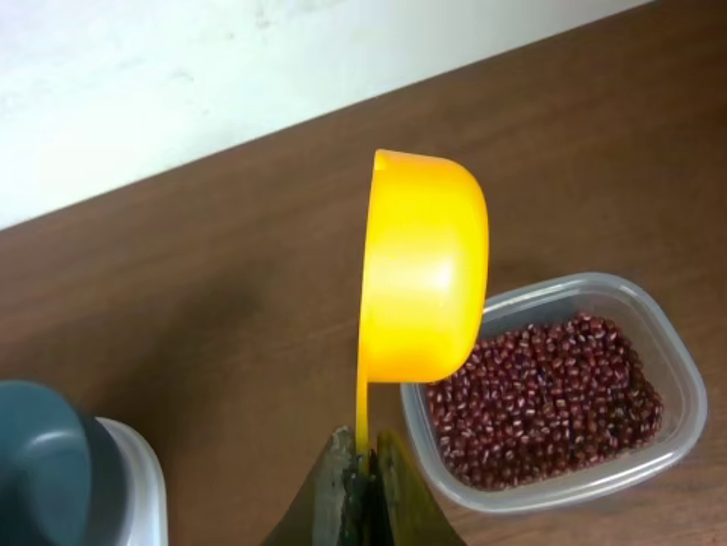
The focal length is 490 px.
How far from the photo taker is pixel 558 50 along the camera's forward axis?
1.619 ft

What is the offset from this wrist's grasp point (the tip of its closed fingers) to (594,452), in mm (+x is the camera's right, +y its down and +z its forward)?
(136, 72, 193)

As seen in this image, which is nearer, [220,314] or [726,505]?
[726,505]

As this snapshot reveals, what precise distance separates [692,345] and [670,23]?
335 mm

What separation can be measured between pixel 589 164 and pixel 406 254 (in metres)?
0.396

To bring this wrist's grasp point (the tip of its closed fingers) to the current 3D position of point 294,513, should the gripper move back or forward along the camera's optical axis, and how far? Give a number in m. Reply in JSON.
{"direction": "back", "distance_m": 0.032}

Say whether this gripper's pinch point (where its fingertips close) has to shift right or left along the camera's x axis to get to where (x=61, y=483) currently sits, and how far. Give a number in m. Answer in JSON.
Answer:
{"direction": "left", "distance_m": 0.221}

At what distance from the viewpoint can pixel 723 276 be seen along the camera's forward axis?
35.4 cm

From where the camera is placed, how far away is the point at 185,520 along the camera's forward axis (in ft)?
1.201

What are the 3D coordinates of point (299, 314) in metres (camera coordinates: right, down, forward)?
(-0.055, 0.036, 0.424)

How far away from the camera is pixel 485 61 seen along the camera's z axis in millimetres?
509

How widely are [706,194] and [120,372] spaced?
0.517 metres

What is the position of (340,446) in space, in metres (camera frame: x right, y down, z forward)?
(-0.004, 0.029, 0.083)

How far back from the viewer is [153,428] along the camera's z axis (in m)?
0.407

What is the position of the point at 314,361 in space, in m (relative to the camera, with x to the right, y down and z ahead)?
(-0.040, 0.072, 0.401)

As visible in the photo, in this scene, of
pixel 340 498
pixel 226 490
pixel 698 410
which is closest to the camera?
pixel 340 498

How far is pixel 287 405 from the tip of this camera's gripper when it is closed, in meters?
0.308

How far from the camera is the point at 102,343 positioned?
46.0cm

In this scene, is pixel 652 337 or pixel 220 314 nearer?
pixel 652 337

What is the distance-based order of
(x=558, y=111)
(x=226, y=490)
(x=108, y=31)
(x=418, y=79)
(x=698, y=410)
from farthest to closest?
(x=418, y=79) > (x=558, y=111) > (x=108, y=31) > (x=226, y=490) > (x=698, y=410)

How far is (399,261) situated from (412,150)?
0.407m

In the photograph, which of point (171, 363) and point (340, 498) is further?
point (171, 363)

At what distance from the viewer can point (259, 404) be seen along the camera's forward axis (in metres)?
0.395

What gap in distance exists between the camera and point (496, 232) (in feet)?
1.365

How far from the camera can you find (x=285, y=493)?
1.176 ft

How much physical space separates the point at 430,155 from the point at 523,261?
0.466ft

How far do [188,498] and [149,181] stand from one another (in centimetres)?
33.8
